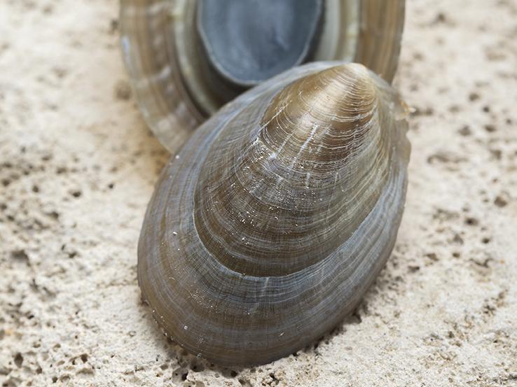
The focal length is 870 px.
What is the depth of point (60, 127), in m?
0.143
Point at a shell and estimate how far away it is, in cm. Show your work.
Position in the image: (277, 213)
Opposite edges: (180, 343), (377, 77)
Span in pixels = √((377 − 180)² + (343 − 77)²) = 331 px
Real span ≈ 4.3 cm
Distance from the camera = focal length × real span / span in pixels = 870 × 4.3 / 331 = 11.3 cm
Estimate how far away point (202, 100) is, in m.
0.142
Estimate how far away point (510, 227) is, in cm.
12.6
